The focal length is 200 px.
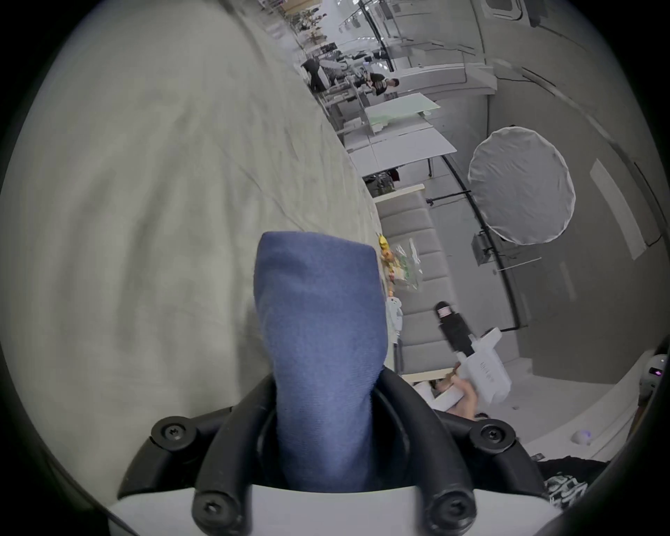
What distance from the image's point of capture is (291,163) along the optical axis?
324 millimetres

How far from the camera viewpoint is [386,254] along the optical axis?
0.96 metres

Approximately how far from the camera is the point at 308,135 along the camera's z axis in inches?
17.43

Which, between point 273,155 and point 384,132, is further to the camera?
point 384,132

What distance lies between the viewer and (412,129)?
284.2cm

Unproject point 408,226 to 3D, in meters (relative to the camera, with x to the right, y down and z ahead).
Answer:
(0.450, -0.259, 1.163)

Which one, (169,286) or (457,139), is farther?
(457,139)

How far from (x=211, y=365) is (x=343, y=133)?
185.20 inches

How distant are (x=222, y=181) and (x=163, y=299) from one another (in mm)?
131

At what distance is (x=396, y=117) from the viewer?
293.3 cm

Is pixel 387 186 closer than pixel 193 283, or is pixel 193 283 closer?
pixel 193 283

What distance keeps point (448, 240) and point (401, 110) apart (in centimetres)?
501.7

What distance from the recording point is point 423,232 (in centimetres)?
110.8

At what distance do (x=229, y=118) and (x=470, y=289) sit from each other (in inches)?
281.03

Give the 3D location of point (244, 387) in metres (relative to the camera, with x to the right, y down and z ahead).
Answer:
(-0.081, 0.105, 0.144)

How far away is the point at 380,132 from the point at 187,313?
4183 mm

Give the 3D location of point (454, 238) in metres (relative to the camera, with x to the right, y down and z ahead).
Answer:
(4.379, -1.131, 6.453)

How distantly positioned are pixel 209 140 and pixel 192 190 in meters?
0.07

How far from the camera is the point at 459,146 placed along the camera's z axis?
5.67 m

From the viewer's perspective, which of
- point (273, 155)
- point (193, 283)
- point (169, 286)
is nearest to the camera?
point (169, 286)

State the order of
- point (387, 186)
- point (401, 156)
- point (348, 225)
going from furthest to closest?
point (387, 186)
point (401, 156)
point (348, 225)

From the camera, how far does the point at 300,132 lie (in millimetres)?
398

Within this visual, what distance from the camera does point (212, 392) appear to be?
115 millimetres
